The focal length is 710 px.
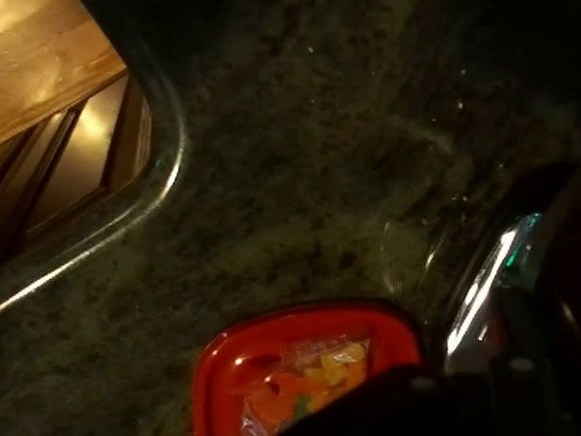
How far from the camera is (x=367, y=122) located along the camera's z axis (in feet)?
1.431

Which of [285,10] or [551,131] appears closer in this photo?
[285,10]

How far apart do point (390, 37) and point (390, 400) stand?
341mm

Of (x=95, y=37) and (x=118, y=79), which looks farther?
(x=95, y=37)

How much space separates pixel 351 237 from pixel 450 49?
0.133 m

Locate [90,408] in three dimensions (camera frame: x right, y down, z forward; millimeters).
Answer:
(-126, 122, 468)

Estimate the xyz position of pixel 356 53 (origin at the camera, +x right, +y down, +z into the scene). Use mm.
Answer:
(40, -96, 422)

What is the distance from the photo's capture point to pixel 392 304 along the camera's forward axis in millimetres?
478

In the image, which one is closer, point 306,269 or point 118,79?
point 306,269

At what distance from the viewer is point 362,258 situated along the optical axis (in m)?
0.465

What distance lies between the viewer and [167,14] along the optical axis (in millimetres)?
399

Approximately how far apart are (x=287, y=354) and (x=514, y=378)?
1.149 ft

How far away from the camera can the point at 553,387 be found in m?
0.115

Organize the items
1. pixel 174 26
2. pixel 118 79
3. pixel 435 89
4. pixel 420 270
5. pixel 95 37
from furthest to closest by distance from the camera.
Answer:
pixel 95 37
pixel 118 79
pixel 420 270
pixel 435 89
pixel 174 26

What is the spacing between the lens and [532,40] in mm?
435

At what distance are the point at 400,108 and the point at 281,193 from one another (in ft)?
0.295

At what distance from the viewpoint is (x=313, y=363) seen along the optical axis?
46.1 cm

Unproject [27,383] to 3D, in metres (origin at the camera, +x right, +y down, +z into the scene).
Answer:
(-0.159, 0.102, 0.455)

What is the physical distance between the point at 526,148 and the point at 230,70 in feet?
0.649

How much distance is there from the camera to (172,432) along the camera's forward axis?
48.4cm

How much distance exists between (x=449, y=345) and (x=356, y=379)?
0.067 m

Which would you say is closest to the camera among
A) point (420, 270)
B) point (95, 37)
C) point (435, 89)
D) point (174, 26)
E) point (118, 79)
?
point (174, 26)

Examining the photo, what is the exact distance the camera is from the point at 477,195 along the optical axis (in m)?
0.464
